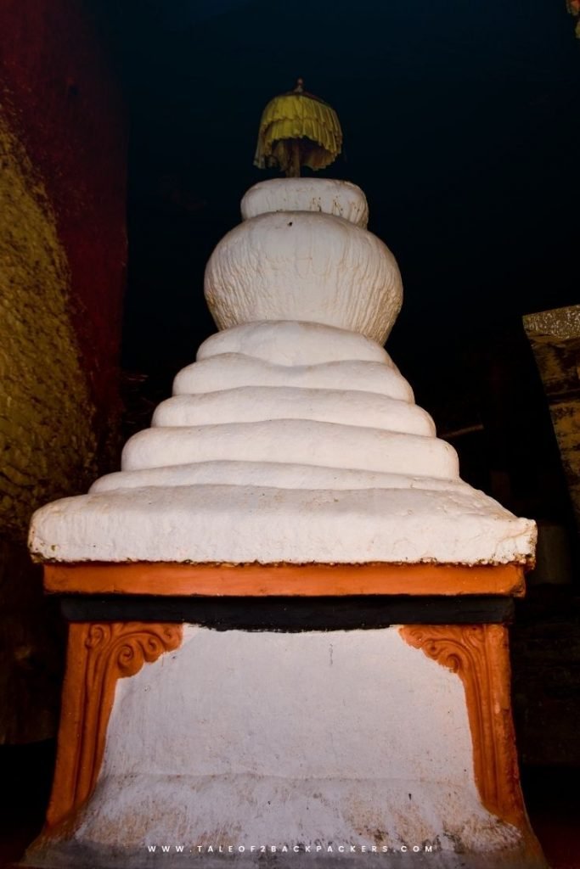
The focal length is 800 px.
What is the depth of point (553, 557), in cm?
363.7
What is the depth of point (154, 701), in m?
1.628
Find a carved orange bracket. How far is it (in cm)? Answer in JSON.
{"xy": [96, 699], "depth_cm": 164.7}
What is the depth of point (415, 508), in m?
1.631
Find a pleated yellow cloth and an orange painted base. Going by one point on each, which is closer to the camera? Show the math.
Pleated yellow cloth: at (300, 128), depth ≈ 281.3 cm
Orange painted base: at (284, 579), depth ≈ 161.7 cm
Compare the depths: 161.7 < 281.3
Closer to the camera: orange painted base
